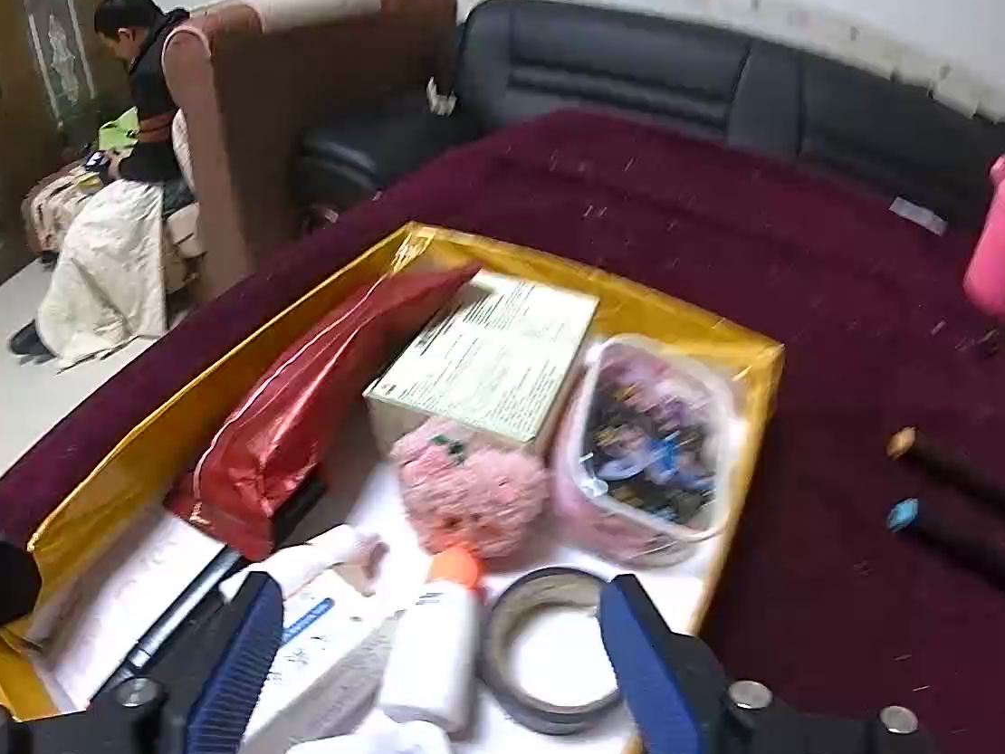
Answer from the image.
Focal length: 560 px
Question: To head to the red pouch @ (279, 432), should the white bottle @ (435, 640) move down or up in the image?
Answer: Up.

Question: Against the white bottle @ (435, 640), is the red pouch @ (279, 432) positioned right or left in this shot?
Answer: Left.

Question: Is the white bottle @ (435, 640) narrow enough to fit between fingers that open to 50 mm? Write 1 for yes and 0 for no.
Answer: 1

Question: Consider the yellow tray @ (143, 464). Is the white bottle @ (435, 640) to its right or its left in the image?
Answer: Right.

